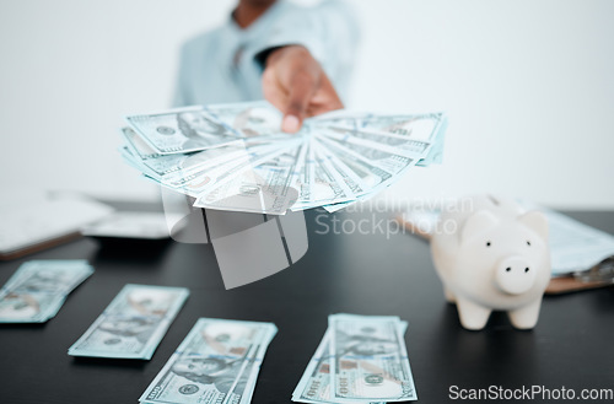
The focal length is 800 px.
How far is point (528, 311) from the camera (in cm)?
65.2
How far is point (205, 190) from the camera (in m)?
0.580
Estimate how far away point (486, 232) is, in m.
0.644
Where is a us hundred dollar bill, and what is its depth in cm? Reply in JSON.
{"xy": [132, 323], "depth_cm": 66.2}
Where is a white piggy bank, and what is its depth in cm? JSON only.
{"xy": [493, 259], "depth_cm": 63.7}
